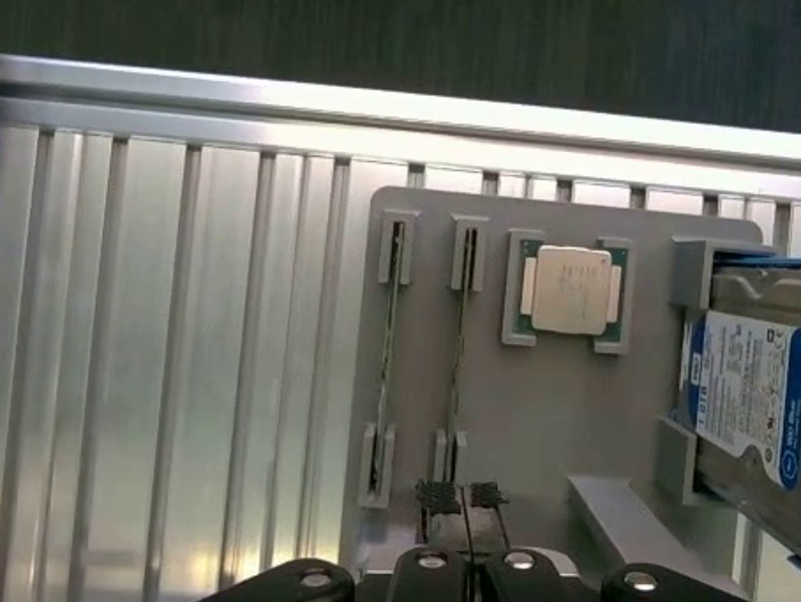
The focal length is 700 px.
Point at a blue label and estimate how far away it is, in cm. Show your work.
Pixel: (798, 352)
Edge pixels: (788, 488), (800, 331)
Size in the image = √((800 - 788)² + (488 - 331)²) = 157 px
Physical size ≈ 5.7 cm
Depth = focal length · physical size / size in the image = 700 · 5.7 / 157 = 25.4 cm
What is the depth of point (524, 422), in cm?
36.1
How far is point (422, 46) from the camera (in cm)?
121.6
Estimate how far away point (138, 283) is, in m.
0.37
